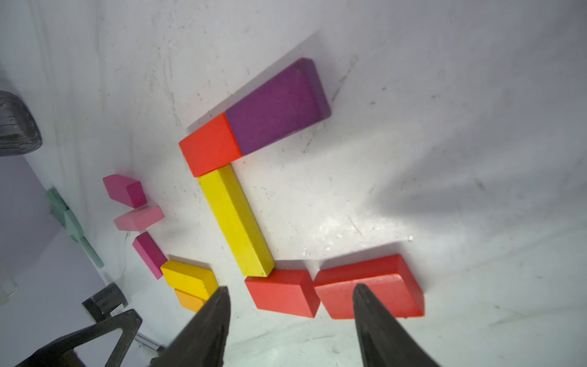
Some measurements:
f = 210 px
Can you tell which is nearer the fingertips, the dark purple block at pixel (286, 105) or the pink block at pixel (123, 187)? Tell me briefly.
The nearer one: the dark purple block.

You're trying to reach the yellow block at pixel (219, 182). Move left or right? Tell me briefly.
That's left.

How much further along its pointing direction must the tool tip go to reach the level of the yellow block at pixel (219, 182)? Tell me briefly.
About 7.4 cm, forward only.

Work out how far the red block at pixel (284, 292) is from the camera's viewpoint. Tell me briefly.
That's 16.1 cm.

sideways move needed to align with the red block at pixel (284, 292)? Tell me briefly.
About 0.5 cm to the left.

